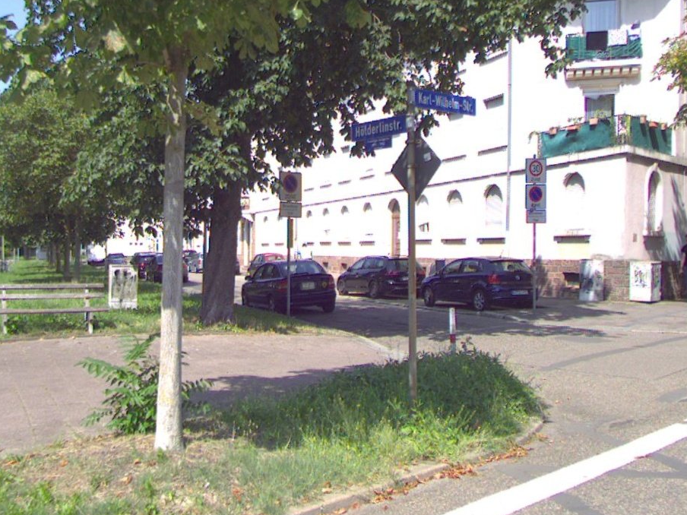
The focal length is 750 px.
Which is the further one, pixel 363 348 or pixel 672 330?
pixel 672 330

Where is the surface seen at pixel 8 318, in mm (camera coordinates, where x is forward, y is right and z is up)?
(11589, -5438, -971)

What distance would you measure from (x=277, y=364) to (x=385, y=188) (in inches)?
1007

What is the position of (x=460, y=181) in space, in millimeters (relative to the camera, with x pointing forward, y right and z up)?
(29264, 4244, 2712)

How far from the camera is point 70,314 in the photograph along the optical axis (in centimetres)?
1287

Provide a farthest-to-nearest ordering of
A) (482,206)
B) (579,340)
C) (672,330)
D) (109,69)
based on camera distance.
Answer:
(482,206) > (672,330) > (579,340) > (109,69)

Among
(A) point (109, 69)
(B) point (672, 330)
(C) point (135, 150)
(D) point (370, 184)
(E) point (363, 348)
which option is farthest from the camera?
(D) point (370, 184)

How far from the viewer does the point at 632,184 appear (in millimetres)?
21861

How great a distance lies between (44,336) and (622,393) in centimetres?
813

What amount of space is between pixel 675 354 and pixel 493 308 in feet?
24.0

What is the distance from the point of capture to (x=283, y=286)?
61.8ft

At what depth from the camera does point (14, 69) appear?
5.01 meters

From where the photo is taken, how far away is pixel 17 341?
35.7 feet

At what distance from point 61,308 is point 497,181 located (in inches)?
739

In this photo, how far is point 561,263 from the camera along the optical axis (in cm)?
2420

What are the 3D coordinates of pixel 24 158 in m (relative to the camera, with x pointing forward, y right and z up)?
(21.72, -9.68, 2.92)

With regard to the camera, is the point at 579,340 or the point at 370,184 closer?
the point at 579,340

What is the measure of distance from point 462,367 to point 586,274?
15.8 meters

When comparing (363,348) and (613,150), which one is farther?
(613,150)

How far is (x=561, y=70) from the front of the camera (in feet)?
84.3

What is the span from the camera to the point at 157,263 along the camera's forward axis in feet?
120

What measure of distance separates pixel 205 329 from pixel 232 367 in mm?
3502

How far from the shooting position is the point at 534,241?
2531 cm
